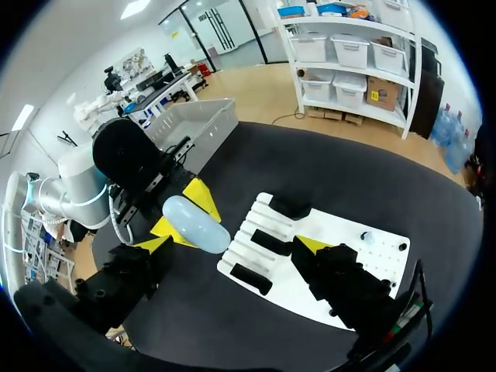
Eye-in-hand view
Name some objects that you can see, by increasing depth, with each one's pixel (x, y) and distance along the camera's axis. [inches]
1. gray plastic crate: [208, 124]; 14.2 in
2. white storage bin: [350, 87]; 37.7 in
3. cardboard box: [356, 119]; 46.1 in
4. white storage bin: [318, 89]; 47.8 in
5. cardboard box: [331, 114]; 52.3 in
6. cardboard box: [316, 112]; 56.2 in

